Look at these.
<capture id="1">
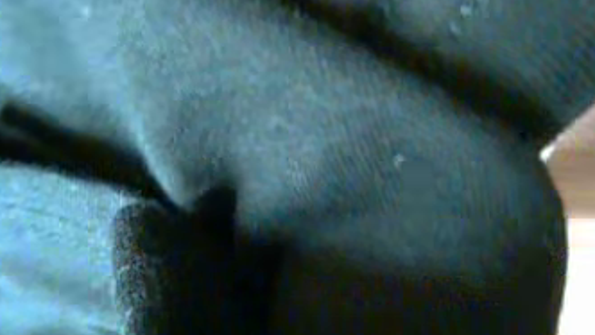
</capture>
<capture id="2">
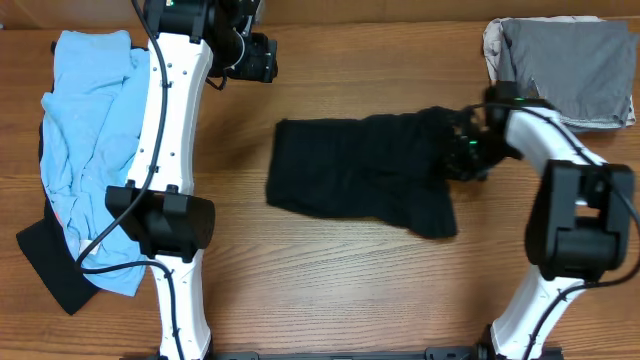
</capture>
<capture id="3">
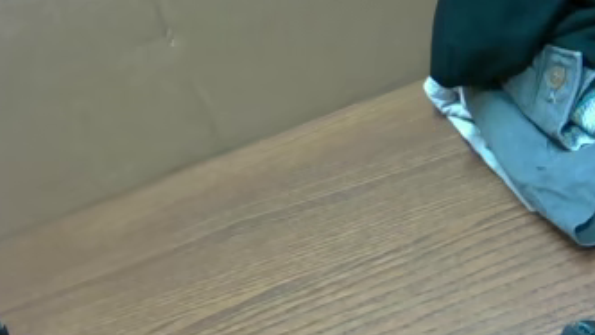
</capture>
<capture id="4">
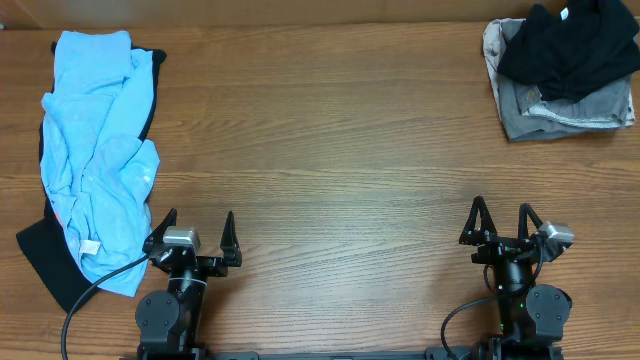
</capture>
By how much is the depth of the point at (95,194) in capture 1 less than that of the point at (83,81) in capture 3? 0.489 meters
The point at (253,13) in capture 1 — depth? 0.084 meters
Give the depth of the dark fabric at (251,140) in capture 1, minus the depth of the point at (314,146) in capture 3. -0.501 meters
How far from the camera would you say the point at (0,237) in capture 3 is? 0.695 meters
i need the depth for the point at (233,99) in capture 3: 0.631 meters
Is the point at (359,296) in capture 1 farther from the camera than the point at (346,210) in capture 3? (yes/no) no
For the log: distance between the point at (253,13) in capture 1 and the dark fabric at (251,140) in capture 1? 0.019 meters
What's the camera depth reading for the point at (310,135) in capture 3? 0.609 meters
